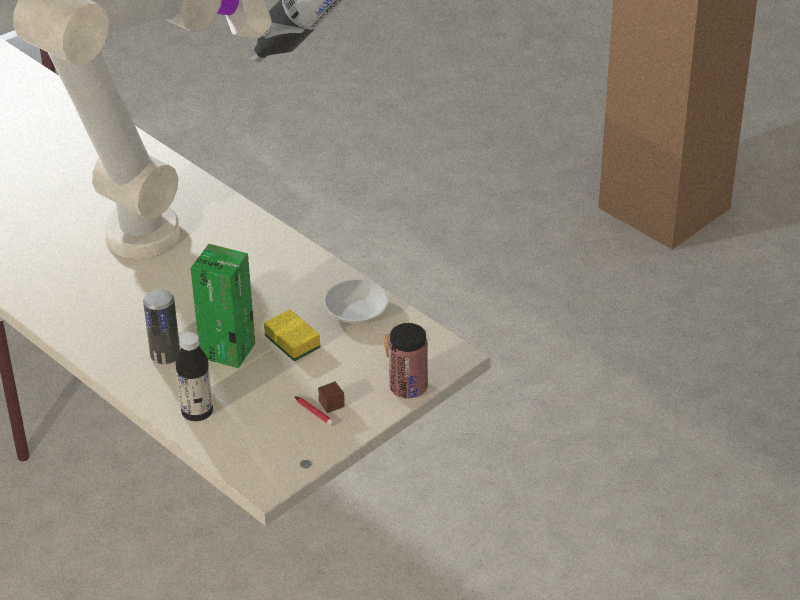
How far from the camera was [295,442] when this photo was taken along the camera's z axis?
3.17 m

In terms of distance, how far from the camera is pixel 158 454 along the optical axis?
4.48m

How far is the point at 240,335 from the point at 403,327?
0.29m

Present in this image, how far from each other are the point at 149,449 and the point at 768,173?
192.3cm

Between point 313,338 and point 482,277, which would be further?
point 482,277

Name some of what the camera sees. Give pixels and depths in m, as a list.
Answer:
- bottle (293,17): 3.670 m

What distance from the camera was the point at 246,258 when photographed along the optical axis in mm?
3226

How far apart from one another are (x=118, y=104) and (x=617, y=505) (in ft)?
5.34

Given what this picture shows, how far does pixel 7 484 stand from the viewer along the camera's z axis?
4410 millimetres

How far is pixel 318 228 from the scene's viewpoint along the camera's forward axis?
511.7 centimetres

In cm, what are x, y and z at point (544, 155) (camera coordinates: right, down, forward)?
(40.5, -40.5, 535.5)

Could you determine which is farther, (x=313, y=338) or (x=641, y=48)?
(x=641, y=48)

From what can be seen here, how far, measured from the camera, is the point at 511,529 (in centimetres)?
428.6

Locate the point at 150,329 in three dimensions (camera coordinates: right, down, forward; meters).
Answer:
(-0.427, 0.051, 3.272)

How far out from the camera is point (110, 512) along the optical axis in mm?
4339

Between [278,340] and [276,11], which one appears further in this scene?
[276,11]

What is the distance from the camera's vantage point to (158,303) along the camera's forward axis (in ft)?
10.63

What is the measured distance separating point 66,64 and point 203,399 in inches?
23.86
